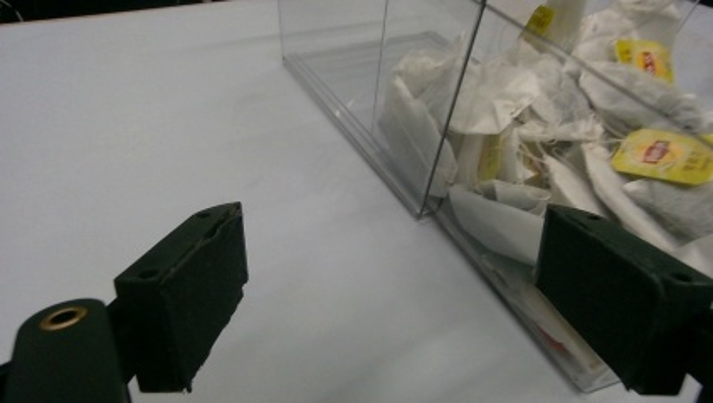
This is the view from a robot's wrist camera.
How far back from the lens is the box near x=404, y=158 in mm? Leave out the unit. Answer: 189
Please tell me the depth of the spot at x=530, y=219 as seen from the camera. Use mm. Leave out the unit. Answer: 133
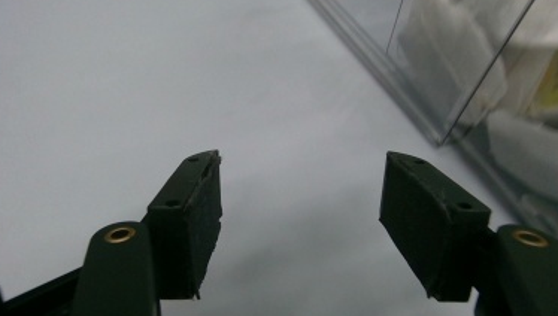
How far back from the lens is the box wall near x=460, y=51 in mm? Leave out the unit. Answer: 129
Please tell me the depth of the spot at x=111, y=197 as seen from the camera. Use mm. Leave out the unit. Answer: 139
